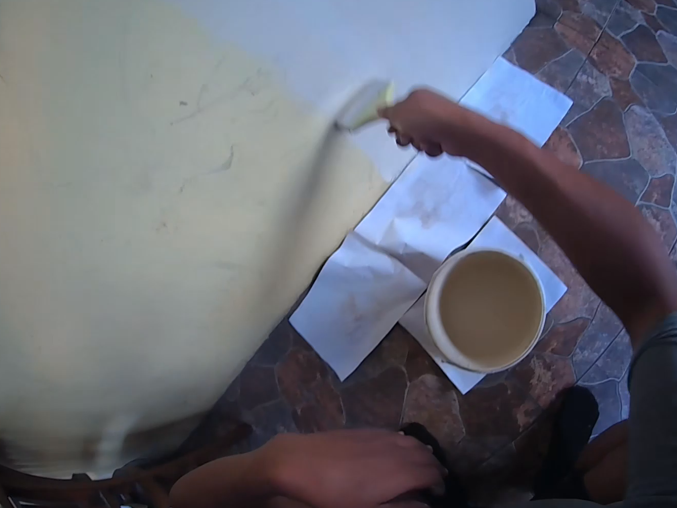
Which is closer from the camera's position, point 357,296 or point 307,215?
point 307,215

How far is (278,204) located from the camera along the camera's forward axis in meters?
0.50

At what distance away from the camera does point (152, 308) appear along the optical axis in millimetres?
462

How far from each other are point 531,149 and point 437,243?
0.39 metres

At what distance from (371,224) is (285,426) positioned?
1.955 ft

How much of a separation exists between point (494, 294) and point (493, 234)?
0.13m

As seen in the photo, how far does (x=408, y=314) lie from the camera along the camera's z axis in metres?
0.64

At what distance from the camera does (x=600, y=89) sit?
0.46 m

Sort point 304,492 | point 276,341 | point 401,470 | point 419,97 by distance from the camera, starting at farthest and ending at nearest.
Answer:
point 276,341
point 419,97
point 401,470
point 304,492

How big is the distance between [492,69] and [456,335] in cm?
61.8

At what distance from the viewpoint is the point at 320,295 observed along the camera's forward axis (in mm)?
737

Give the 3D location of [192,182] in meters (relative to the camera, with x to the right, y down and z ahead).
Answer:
(-0.186, -0.093, 0.363)

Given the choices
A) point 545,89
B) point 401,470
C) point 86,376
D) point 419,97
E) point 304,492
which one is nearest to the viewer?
point 304,492

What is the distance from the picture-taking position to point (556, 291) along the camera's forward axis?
1.627 feet

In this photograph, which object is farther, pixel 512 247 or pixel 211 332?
pixel 211 332

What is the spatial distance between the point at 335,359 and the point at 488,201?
48.7 cm

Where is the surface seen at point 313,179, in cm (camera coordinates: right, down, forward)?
(-4.1, -12.3, 50.5)

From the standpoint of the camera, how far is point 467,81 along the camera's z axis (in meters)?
0.60

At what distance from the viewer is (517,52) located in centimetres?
56.7

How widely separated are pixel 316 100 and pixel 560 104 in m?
0.55

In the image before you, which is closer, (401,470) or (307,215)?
(401,470)

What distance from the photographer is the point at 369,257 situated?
0.67 metres

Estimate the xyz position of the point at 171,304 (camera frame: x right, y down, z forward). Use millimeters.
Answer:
(-293, 86, 492)
